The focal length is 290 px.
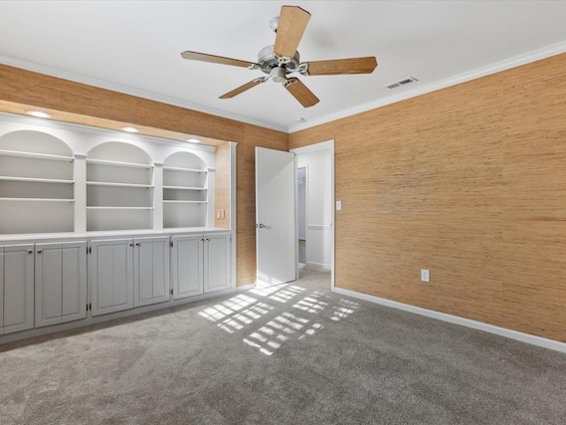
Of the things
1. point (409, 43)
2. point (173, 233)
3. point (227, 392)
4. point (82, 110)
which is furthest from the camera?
point (173, 233)

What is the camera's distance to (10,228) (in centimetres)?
303

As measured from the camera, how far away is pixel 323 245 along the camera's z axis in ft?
20.3

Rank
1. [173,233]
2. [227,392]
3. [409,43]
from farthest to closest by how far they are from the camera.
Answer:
1. [173,233]
2. [409,43]
3. [227,392]

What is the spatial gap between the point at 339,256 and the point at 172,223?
2.53 metres

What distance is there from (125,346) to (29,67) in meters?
2.79

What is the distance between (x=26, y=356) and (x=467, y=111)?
474 centimetres

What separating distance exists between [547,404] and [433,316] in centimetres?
146

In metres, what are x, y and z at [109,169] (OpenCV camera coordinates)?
(-2.27, -0.56, 3.72)

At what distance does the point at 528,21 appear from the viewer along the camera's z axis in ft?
7.53

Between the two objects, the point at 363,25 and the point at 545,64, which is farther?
the point at 545,64

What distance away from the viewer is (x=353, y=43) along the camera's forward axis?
8.23 feet

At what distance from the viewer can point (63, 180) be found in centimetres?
320

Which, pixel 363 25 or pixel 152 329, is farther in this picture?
pixel 152 329

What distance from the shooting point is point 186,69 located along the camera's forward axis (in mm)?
2879

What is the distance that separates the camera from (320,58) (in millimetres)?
2757

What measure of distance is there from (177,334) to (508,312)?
10.6 ft

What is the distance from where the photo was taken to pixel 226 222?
436cm

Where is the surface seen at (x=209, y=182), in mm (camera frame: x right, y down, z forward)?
(-1161, -465, 4531)

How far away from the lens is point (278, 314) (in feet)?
11.4

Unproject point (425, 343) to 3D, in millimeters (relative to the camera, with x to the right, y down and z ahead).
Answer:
(1299, 1208, 2761)

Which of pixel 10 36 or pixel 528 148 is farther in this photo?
pixel 528 148

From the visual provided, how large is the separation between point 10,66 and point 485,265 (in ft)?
16.3
